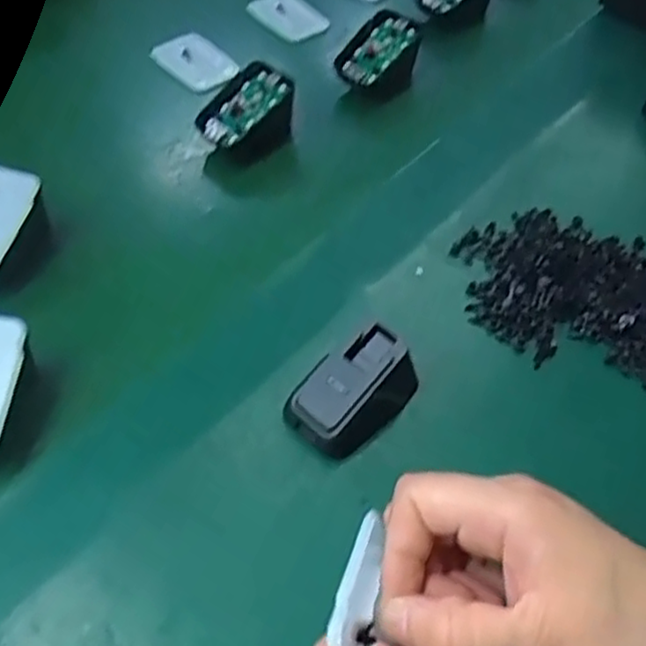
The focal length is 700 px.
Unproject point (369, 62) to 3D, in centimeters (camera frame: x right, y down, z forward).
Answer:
(3.4, -19.4, 52.2)

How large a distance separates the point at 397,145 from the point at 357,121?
3.6 cm

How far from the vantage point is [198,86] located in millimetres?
537

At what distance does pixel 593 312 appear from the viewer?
15.97 inches

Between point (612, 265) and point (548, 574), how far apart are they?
0.259 m

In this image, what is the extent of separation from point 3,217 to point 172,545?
21.4 cm

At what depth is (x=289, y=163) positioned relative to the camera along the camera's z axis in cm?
50.6

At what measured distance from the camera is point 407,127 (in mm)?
542

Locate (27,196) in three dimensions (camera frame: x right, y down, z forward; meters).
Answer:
(-0.172, -0.073, 0.411)

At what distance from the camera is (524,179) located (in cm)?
52.4

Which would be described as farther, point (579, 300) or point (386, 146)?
point (386, 146)

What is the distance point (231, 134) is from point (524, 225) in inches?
8.04

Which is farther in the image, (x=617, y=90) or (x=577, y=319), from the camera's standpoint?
(x=617, y=90)

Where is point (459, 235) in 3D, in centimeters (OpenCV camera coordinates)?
(8.7, -5.5, 44.4)

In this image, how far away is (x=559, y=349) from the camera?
395 millimetres

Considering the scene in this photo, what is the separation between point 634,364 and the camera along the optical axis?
0.388 m

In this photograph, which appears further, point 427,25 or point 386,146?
point 427,25

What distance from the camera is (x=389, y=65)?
523mm

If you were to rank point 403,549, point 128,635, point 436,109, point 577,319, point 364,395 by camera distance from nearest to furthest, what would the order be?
1. point 403,549
2. point 128,635
3. point 364,395
4. point 577,319
5. point 436,109

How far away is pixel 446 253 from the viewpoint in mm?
434

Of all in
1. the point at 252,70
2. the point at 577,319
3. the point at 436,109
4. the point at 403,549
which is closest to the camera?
the point at 403,549

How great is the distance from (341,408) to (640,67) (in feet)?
1.427

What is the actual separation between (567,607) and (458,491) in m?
0.048
